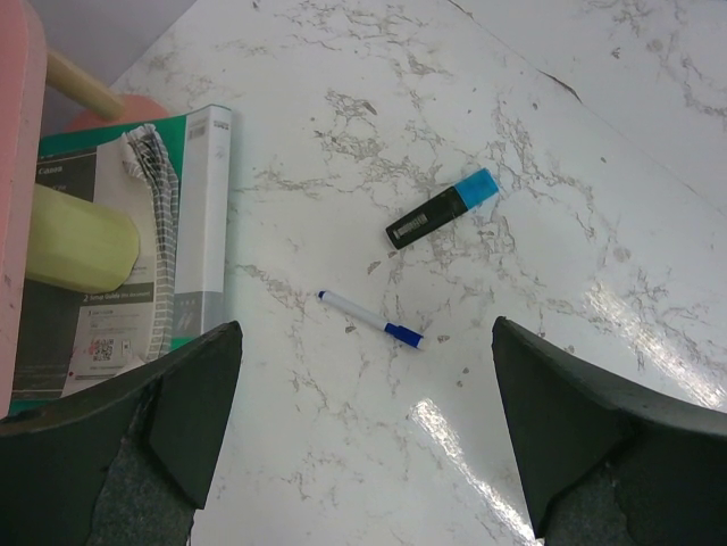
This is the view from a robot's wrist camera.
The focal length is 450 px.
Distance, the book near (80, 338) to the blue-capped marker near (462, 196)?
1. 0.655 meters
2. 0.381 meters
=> 2
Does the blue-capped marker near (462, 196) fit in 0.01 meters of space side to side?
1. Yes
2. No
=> 2
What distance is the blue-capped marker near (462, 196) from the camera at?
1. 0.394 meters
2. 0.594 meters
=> 1
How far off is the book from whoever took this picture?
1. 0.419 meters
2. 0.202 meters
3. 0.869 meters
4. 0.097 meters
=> 1
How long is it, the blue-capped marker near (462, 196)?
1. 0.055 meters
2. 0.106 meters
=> 2
